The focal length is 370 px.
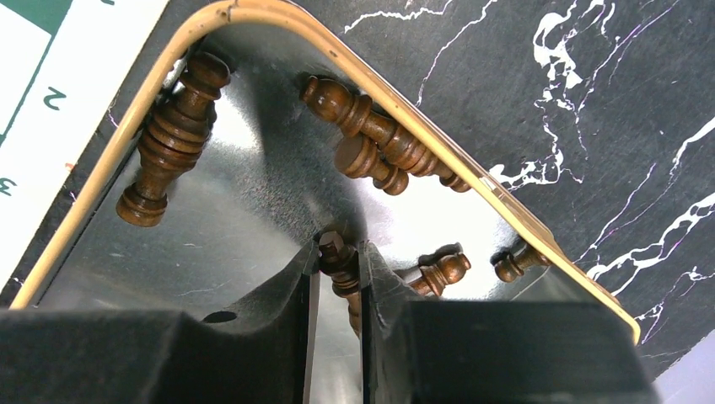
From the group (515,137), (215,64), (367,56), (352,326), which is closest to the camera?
(215,64)

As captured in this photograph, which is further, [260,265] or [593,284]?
[260,265]

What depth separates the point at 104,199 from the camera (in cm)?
12.5

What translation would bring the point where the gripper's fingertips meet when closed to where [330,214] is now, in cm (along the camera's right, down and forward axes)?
(-0.3, -1.4, -0.4)

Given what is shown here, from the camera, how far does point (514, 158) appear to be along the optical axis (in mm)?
151

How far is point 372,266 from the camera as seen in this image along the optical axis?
0.111 m

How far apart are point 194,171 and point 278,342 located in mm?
78

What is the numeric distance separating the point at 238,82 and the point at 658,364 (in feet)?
1.126

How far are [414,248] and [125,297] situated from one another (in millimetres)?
122

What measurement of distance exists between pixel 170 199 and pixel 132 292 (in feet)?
0.157

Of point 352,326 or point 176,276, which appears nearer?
point 176,276

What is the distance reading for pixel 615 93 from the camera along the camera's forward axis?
0.143 metres

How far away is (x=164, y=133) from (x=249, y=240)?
0.183 feet

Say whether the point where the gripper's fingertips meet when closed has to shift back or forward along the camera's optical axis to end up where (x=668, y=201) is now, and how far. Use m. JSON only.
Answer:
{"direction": "forward", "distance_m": 0.031}

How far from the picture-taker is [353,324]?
0.543 ft

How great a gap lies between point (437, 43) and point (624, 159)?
10.6 cm

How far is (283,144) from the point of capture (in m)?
0.126

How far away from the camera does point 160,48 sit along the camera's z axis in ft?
0.352

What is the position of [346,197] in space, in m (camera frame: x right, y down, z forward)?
(-0.005, -0.003, 0.142)

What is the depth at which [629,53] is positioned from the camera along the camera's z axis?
0.135m

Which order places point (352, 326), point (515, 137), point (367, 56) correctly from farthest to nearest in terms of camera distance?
point (352, 326) > point (515, 137) > point (367, 56)

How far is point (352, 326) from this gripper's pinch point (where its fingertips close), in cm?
4.2

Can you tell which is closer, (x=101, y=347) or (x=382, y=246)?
(x=101, y=347)

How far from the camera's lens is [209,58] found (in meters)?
0.098

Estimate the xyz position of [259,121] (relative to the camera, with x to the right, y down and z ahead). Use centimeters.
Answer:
(-3.3, -2.8, 12.0)

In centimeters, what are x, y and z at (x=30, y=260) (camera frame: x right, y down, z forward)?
(-12.2, 2.0, 13.5)

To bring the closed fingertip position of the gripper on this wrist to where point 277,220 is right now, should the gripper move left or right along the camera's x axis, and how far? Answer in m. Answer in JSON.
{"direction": "left", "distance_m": 0.023}
